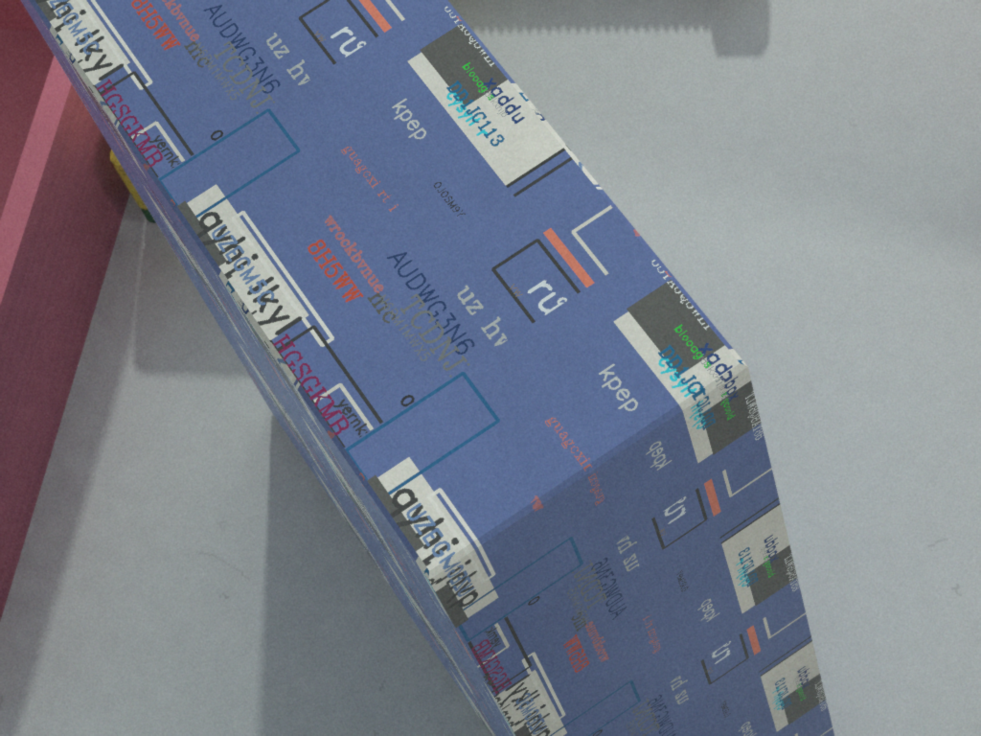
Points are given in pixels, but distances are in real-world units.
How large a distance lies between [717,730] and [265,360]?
0.114 metres

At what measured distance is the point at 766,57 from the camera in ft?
2.122

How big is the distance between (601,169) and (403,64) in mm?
233

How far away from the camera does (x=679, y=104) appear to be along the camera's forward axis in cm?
64.5

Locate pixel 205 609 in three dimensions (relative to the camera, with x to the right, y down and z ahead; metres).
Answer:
(-0.068, 0.058, 0.605)

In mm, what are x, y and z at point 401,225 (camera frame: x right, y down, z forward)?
(-14, -22, 398)

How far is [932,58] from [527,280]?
0.910 ft

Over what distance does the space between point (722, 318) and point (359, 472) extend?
0.249 metres

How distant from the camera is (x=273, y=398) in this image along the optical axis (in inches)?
21.16

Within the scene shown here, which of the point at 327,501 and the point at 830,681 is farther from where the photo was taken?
the point at 327,501

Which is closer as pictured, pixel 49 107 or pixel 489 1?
pixel 49 107

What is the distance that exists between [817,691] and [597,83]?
214 mm

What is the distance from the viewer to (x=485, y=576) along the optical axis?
37.8cm

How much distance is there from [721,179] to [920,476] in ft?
0.315

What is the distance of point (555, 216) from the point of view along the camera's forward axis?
0.393m

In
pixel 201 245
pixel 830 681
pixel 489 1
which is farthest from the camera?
pixel 489 1

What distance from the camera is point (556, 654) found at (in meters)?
0.412

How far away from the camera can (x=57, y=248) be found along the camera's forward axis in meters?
0.627

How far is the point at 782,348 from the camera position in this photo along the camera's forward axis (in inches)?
23.90

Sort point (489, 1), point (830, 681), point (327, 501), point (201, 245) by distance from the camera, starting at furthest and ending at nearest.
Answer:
1. point (489, 1)
2. point (327, 501)
3. point (830, 681)
4. point (201, 245)

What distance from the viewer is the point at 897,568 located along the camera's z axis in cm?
57.5

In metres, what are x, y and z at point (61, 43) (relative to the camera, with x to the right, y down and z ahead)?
(-0.073, -0.055, 0.429)
